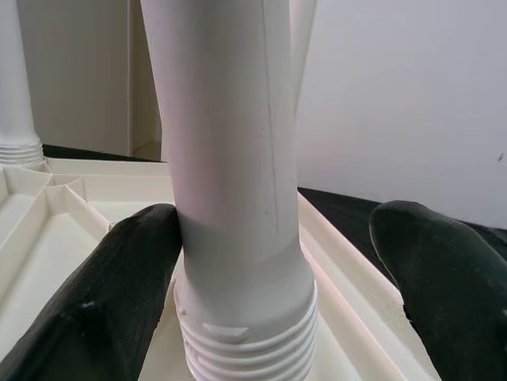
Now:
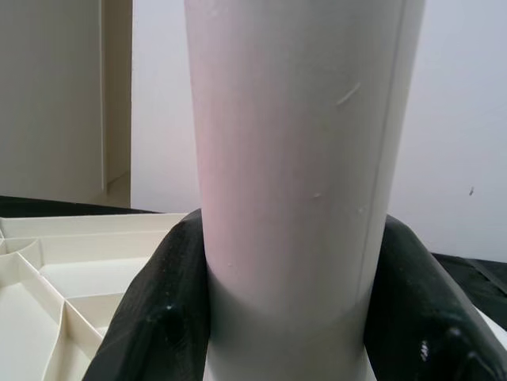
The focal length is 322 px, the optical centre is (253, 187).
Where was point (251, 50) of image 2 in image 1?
out of view
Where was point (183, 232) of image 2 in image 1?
on the gripper
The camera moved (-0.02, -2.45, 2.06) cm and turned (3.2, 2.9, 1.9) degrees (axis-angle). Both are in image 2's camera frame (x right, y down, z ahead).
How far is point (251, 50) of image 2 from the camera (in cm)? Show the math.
In image 1: out of view, so can't triangulate
Depth ≈ 5.1 cm
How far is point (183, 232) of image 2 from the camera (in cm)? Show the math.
In image 1: it moves with the camera, so can't triangulate
Depth ≈ 7.3 cm
